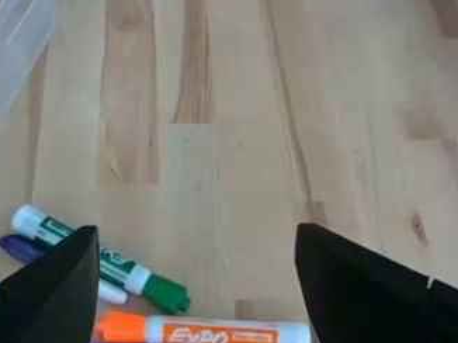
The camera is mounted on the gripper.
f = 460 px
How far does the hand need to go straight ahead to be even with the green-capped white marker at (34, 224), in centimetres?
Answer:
Around 15.9 cm.
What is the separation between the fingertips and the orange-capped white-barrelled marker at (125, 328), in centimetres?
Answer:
Around 16.7 cm.
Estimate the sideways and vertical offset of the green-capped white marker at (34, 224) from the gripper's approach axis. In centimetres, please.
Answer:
Left by 9.1 cm and down by 7.5 cm.
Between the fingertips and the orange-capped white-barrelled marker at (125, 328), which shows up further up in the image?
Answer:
The fingertips.
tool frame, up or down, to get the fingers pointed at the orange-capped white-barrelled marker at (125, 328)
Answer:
Down.
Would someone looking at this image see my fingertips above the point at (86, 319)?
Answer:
Yes.
